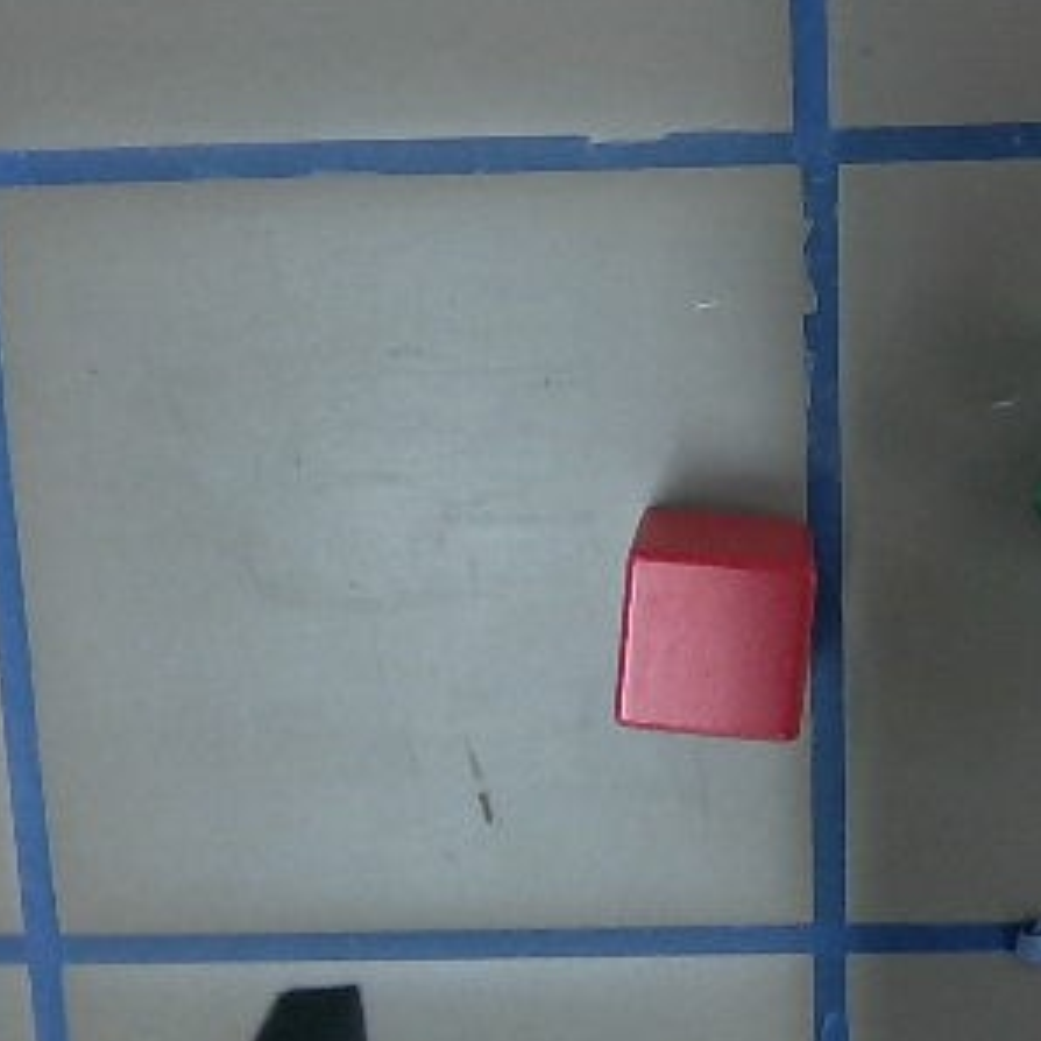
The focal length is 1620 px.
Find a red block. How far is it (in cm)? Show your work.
Location: (717, 620)
Opposite edges: (708, 735), (726, 516)
Apparent size = √((726 - 708)² + (735 - 516)²) = 220 px
Real size ≈ 6.2 cm
Depth = focal length × real size / apparent size = 1620 × 6.2 / 220 = 45.7 cm
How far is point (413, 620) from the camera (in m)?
0.47
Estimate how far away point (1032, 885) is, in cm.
48.6
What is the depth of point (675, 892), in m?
0.49
